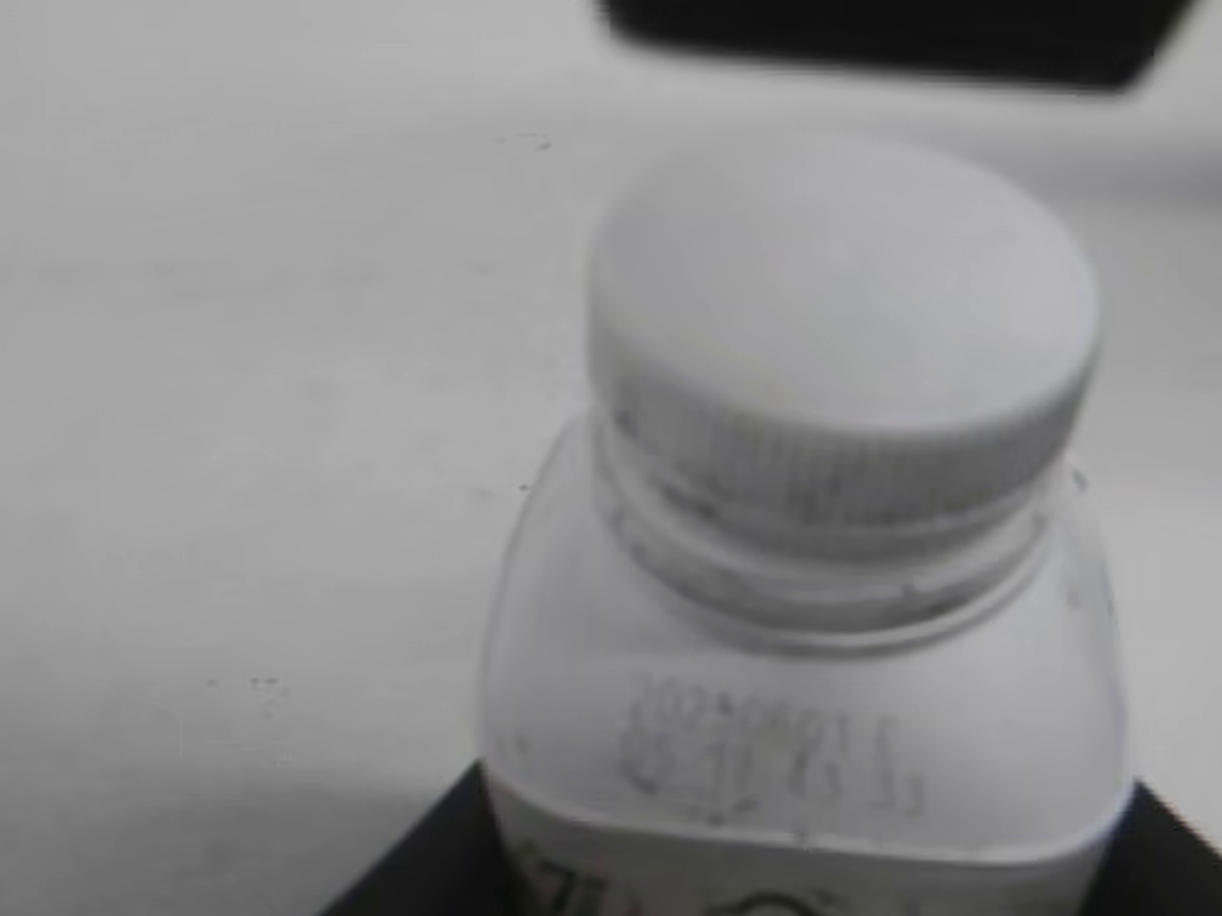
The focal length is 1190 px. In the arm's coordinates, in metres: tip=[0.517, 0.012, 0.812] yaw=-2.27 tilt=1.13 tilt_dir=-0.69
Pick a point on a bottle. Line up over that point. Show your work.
Bottle: pixel (805, 742)
Where the gripper would land: (792, 835)
Gap right in the image ≈ 0.000 m
Gap up in the image ≈ -0.011 m, after correcting for the viewing angle (in raw pixels, the point is above the landing spot)
Image right, in the arm's axes = (cos(yaw), sin(yaw)) = (cos(-2.27), sin(-2.27)) = (-0.644, -0.765)
Image up, in the arm's axes = (-sin(yaw), cos(yaw)) = (0.765, -0.644)
Move = gap right * image right + gap up * image up = 0.000 * (-0.644, -0.765) + (-0.011) * (0.765, -0.644) = (-0.008, 0.007) m
Target = tip + move = (0.517, 0.012) + (-0.008, 0.007) = (0.509, 0.019) m
Distance to move = sqrt((-0.008)^2 + 0.007^2) = 0.011 m
Lined up already (within 0.02 m)? 0.011 < 0.02, so yes
